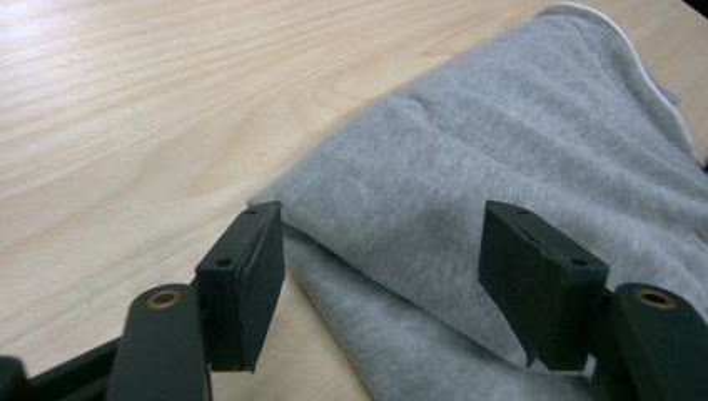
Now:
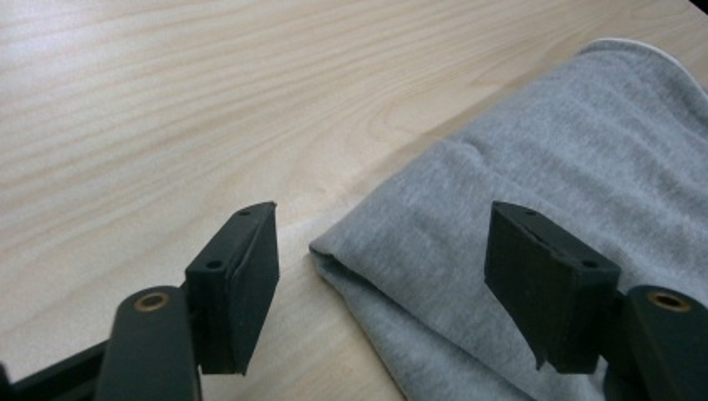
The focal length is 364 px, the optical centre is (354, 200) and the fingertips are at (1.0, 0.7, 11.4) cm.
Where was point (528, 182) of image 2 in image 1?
[472, 137]
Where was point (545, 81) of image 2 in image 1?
[497, 42]
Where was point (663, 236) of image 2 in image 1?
[608, 183]
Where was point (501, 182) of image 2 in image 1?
[440, 135]
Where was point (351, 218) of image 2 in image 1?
[287, 173]
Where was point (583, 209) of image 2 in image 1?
[528, 162]
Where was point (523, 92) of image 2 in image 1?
[474, 52]
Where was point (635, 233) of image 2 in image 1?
[581, 182]
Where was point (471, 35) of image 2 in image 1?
[424, 9]
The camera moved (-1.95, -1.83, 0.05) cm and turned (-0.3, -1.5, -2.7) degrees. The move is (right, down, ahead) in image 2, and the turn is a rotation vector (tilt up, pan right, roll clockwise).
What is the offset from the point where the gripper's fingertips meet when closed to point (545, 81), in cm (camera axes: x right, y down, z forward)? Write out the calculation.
In image 1: (497, 42)
Lens distortion: small
Corrected for the turn = (497, 42) rotated by (0.3, 1.5, 2.7) degrees = (516, 45)
Parallax in y = 45 - 81 = -36 px
Pixels from centre = 45 - 200 = -155 px
Depth = (focal length × move down - pixels from centre × move ahead) / parallax = (364 × (-1.83) - (-155) × 0.05) / (-36) = (-666.12 - (-7.75)) / (-36) = -658.37 / (-36) = 18.3 cm
Right of the camera ≈ 9.7 cm
Down from the camera ≈ -6.1 cm
Offset = (right, down, depth) - fingertips = (9.7, -6.1, 18.3) - (1.0, 0.7, 11.4) = (8.7, -6.8, 6.9) cm
Is that point where the fingertips would close? no
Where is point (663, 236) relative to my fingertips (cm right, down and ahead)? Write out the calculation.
In image 1: (608, 183)
Lens distortion: small
Corrected for the turn = (608, 183) rotated by (0.3, 1.5, 2.7) degrees = (623, 193)
Parallax in y = 193 - 236 = -43 px
Pixels from centre = 193 - 200 = -7 px
Depth = (focal length × move down - pixels from centre × move ahead) / parallax = (364 × (-1.83) - (-7) × 0.05) / (-43) = (-666.12 - (-0.35)) / (-43) = -665.77 / (-43) = 15.5 cm
Right of the camera = (x - centre x) × depth / focal length = (663 - 354) × 15.5 / 364 = 13.2 cm
Down from the camera = (y - centre y) × depth / focal length = (236 - 200) × 15.5 / 364 = 1.5 cm
Offset = (right, down, depth) - fingertips = (13.2, 1.5, 15.5) - (1.0, 0.7, 11.4) = (12.2, 0.8, 4.1) cm
Is that point where the fingertips would close? no
